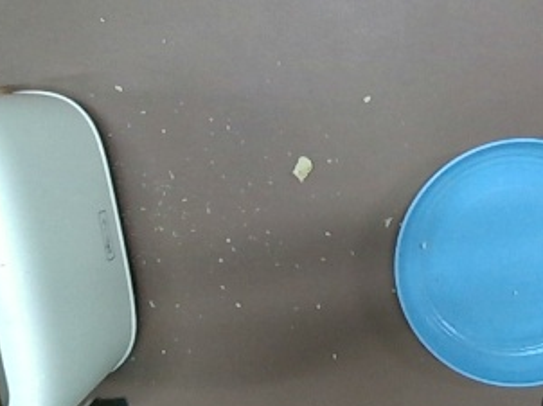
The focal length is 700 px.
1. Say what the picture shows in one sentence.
A brown surface scattered with pale crumbs lies between a whitish rounded object on the left and a blue plate on the right.
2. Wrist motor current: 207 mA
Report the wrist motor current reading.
207 mA
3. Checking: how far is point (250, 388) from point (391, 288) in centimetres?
Somewhere around 14.3 centimeters.
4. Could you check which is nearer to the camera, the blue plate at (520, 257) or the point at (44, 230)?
Looks like the point at (44, 230).
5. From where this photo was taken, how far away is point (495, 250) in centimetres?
That's 54.5 centimeters.
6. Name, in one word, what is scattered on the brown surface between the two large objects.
crumbs
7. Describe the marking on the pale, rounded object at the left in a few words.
a small outlined rectangular label
